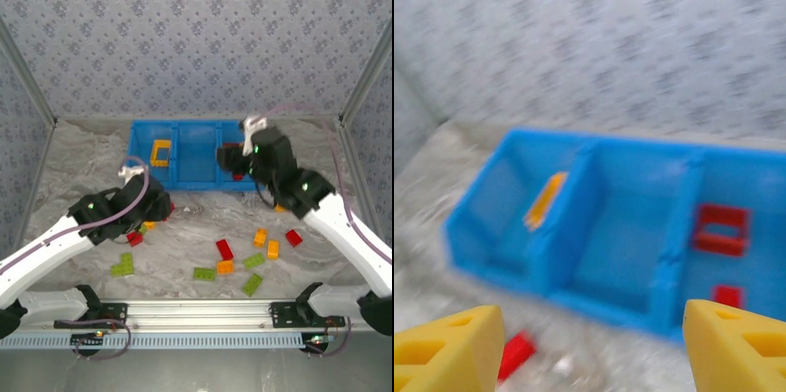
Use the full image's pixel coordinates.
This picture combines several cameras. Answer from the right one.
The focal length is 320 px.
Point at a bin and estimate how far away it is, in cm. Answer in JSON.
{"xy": [633, 221], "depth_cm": 50.0}
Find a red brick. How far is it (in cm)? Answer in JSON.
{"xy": [727, 296], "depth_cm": 38.3}
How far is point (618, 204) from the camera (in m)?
0.526
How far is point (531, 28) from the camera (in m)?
0.543
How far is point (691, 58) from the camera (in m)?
0.492
